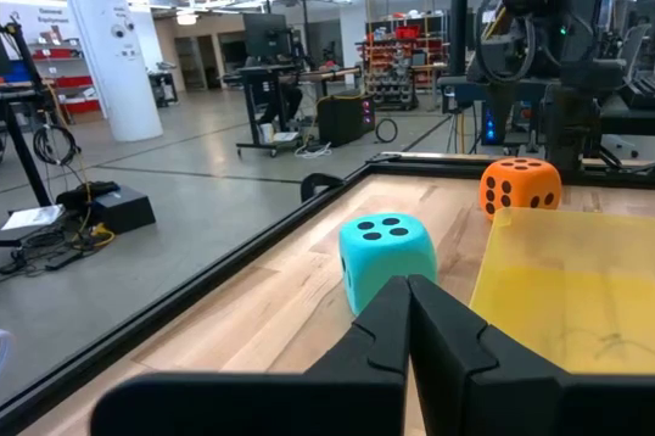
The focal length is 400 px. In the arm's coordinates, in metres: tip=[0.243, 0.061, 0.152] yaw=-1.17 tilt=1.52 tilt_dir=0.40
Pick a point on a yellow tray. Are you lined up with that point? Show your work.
Yellow tray: at (619, 294)
Spot straight below the gripper: below the image
Offset right in the image: about 0.219 m
Offset up in the image: about 0.233 m
Image right, in the arm's axes = (cos(yaw), sin(yaw)) = (cos(-1.17), sin(-1.17)) = (0.390, -0.921)
Image up, in the arm's axes = (-sin(yaw), cos(yaw)) = (0.921, 0.390)
Move = offset right * image right + offset up * image up = 0.219 * (0.390, -0.921) + 0.233 * (0.921, 0.390) = (0.300, -0.111) m
New position = tip + move = (0.243, 0.061) + (0.300, -0.111) = (0.543, -0.050) m
Length of the move = sqrt(0.300^2 + (-0.111)^2) = 0.320 m
Lined up (within 0.02 m)? 0.320 >= 0.02, so no
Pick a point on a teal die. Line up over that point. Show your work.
Teal die: at (386, 247)
Spot straight below the gripper: below the image
Offset right in the image: about -0.006 m
Offset up in the image: about 0.216 m
Image right, in the arm's axes = (cos(yaw), sin(yaw)) = (cos(-1.17), sin(-1.17)) = (0.390, -0.921)
Image up, in the arm's axes = (-sin(yaw), cos(yaw)) = (0.921, 0.390)
Move = offset right * image right + offset up * image up = -0.006 * (0.390, -0.921) + 0.216 * (0.921, 0.390) = (0.197, 0.090) m
New position = tip + move = (0.243, 0.061) + (0.197, 0.090) = (0.440, 0.151) m
Length of the move = sqrt(0.197^2 + 0.090^2) = 0.217 m
Lined up before the move (within 0.02 m)? 0.217 >= 0.02, so no
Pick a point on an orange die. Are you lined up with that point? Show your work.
Orange die: at (521, 179)
Spot straight below the gripper: below the image
Offset right in the image: about 0.174 m
Offset up in the image: about 0.392 m
Image right, in the arm's axes = (cos(yaw), sin(yaw)) = (cos(-1.17), sin(-1.17)) = (0.390, -0.921)
Image up, in the arm's axes = (-sin(yaw), cos(yaw)) = (0.921, 0.390)
Move = offset right * image right + offset up * image up = 0.174 * (0.390, -0.921) + 0.392 * (0.921, 0.390) = (0.429, -0.007) m
New position = tip + move = (0.243, 0.061) + (0.429, -0.007) = (0.672, 0.054) m
Length of the move = sqrt(0.429^2 + (-0.007)^2) = 0.429 m
Lined up (within 0.02 m)? 0.429 >= 0.02, so no
